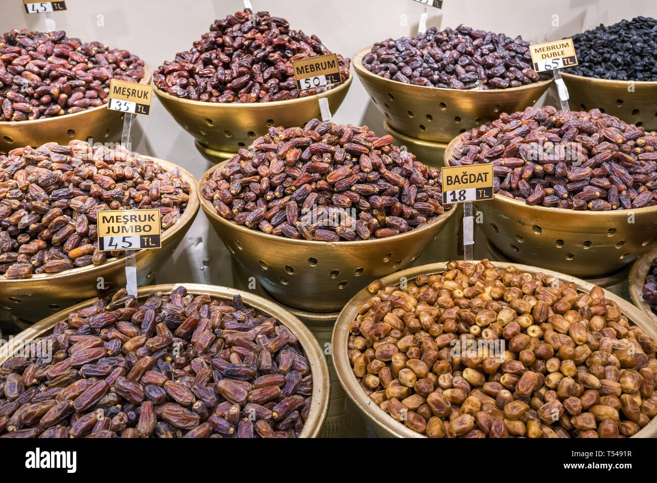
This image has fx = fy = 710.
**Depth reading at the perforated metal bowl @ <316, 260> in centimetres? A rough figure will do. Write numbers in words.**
Ninety-seven centimetres.

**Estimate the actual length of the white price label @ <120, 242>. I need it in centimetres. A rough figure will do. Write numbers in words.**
Six centimetres.

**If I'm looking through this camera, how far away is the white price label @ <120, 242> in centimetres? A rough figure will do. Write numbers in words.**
Ninety-five centimetres.

